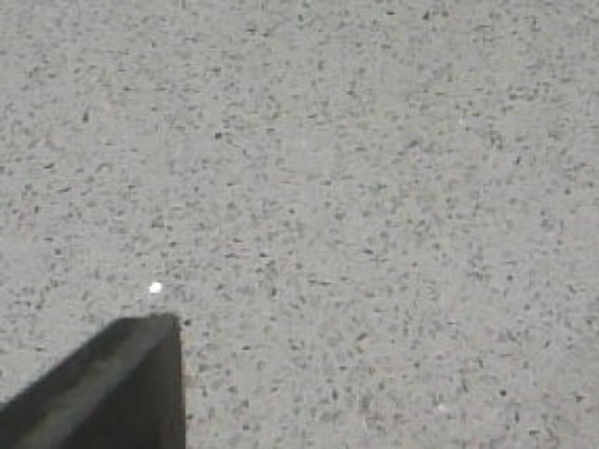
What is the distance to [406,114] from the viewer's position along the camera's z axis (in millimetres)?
358

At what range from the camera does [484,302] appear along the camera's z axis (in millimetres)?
316

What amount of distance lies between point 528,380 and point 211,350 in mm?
95

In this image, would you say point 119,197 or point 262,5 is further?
point 262,5

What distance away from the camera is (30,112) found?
0.381 metres

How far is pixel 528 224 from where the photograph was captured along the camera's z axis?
12.92 inches

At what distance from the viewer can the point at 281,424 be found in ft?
1.008

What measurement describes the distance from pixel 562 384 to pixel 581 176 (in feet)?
0.241

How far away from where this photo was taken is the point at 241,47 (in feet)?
1.261

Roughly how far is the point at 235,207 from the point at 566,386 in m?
0.122

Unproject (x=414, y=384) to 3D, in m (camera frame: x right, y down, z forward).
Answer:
(0.034, 0.047, 0.307)

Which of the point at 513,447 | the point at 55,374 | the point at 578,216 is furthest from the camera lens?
the point at 578,216

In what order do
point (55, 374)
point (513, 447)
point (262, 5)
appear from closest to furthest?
point (55, 374) < point (513, 447) < point (262, 5)

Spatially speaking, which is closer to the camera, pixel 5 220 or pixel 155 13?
pixel 5 220

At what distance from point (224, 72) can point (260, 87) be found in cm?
1.5

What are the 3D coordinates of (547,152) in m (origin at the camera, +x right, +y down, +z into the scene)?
(0.083, -0.024, 0.341)

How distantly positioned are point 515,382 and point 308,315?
0.218 feet

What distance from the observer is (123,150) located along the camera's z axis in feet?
1.205

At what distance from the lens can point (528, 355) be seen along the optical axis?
30.6 centimetres

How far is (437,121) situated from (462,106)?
11 millimetres

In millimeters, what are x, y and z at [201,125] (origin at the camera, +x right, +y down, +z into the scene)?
(-34, -35, 368)

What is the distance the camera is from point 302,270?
1.089ft

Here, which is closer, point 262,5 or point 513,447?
point 513,447
